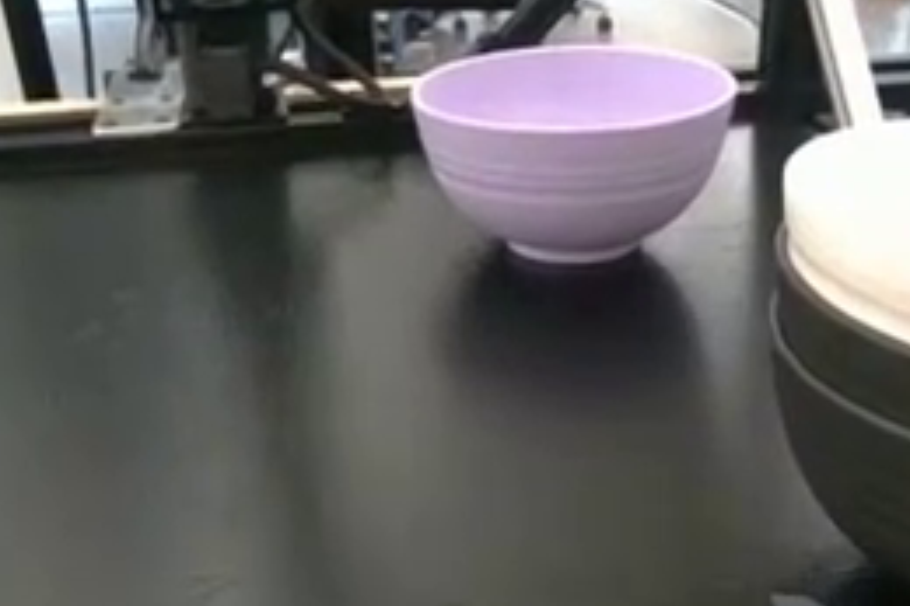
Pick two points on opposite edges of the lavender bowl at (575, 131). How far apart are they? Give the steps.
Real span ≈ 12.6 cm
Opposite edges: (428, 155), (715, 155)
Span in pixels = 715 - 428 = 287 px
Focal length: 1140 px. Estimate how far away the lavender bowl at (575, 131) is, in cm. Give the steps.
Distance = focal length · real span / span in pixels = 1140 · 12.6 / 287 = 50.0 cm
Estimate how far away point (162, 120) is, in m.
0.701
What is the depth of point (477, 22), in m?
1.093
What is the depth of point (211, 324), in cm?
48.8
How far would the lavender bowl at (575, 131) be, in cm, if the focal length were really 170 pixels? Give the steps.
Distance = focal length · real span / span in pixels = 170 · 12.6 / 287 = 7.5 cm
